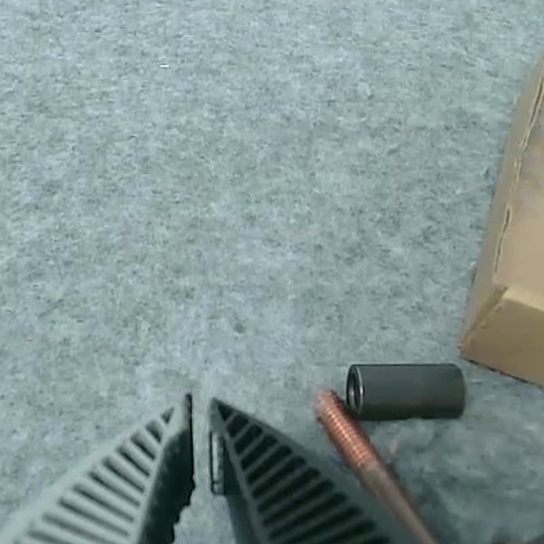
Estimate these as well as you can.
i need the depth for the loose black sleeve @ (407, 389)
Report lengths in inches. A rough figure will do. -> 7 inches
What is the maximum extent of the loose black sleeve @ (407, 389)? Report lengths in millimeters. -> 36 millimeters
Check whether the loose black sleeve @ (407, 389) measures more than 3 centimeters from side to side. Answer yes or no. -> no
